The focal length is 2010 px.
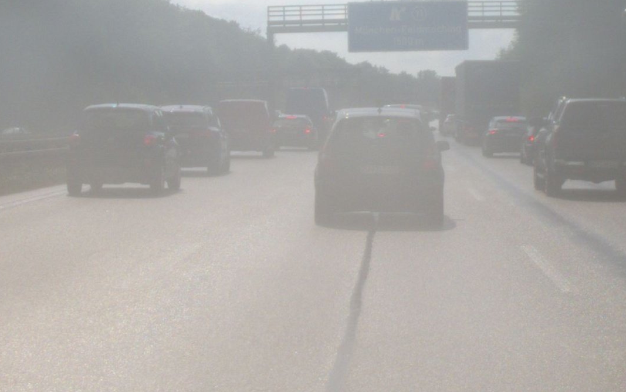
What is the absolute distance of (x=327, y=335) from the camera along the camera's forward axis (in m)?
13.8

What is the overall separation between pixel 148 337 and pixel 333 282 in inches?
183

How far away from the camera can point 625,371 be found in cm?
1194

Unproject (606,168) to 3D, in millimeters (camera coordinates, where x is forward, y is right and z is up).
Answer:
(35284, 5172, 474)

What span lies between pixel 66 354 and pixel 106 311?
117 inches

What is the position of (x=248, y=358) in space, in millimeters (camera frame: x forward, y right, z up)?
(12632, -403, -1005)

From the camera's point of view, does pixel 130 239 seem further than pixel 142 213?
No

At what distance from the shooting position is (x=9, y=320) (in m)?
15.1

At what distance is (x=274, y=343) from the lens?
13269 mm

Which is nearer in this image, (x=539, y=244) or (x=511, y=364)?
(x=511, y=364)

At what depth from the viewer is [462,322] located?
48.4 ft

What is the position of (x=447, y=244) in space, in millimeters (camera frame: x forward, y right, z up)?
(23545, 1576, -557)

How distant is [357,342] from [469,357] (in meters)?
0.94

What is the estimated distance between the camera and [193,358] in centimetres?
1252

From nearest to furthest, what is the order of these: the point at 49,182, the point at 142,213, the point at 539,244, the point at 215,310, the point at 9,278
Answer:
the point at 215,310 < the point at 9,278 < the point at 539,244 < the point at 142,213 < the point at 49,182

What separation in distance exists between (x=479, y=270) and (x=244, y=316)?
5.14 m

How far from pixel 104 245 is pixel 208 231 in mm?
3038

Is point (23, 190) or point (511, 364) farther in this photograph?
point (23, 190)

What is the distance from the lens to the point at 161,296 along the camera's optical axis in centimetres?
1663

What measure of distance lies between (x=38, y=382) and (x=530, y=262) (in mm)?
9696

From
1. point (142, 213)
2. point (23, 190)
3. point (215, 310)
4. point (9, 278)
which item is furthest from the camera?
point (23, 190)

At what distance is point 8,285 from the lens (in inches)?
692

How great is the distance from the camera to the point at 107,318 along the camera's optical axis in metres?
14.9
